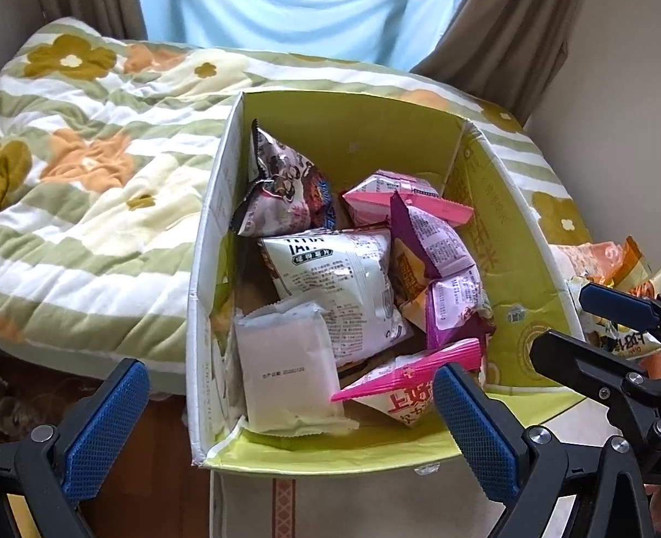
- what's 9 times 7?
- it's 63
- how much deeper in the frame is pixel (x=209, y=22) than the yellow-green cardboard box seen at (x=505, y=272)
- How much farther pixel (x=209, y=22) is than the yellow-green cardboard box seen at (x=505, y=272) from the camera: 78.0 centimetres.
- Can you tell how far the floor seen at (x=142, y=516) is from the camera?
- The floor seen at (x=142, y=516) is at a depth of 61.5 centimetres.
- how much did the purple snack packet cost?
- can't tell from the photo
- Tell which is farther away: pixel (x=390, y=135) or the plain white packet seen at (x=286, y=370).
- Of pixel (x=390, y=135) and the plain white packet seen at (x=286, y=370), the more remote from the camera is pixel (x=390, y=135).
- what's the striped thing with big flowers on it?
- a quilt on a bed
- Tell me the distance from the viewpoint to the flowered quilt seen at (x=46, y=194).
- Judging by eye, the flowered quilt seen at (x=46, y=194) is 47.7 centimetres from the camera.
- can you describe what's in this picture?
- an open box holding several snack packets sits in front of a bed, with black and blue gripper fingers reaching in from the sides.
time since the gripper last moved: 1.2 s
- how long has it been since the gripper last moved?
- it's been 1.2 seconds since the gripper last moved.
